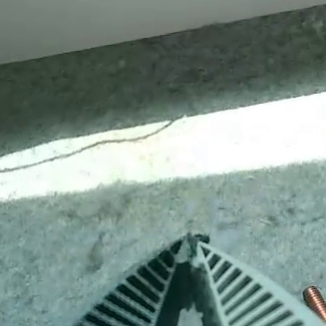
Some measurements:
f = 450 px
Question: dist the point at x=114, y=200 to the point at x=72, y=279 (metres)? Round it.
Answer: 0.06 metres

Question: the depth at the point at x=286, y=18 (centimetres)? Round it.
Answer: 41 centimetres

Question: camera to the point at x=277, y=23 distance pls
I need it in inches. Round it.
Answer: 16 inches

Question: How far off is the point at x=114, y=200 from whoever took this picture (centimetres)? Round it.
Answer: 33 centimetres

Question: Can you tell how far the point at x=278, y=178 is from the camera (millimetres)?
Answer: 307 millimetres

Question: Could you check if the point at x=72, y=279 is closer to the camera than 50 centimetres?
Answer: yes

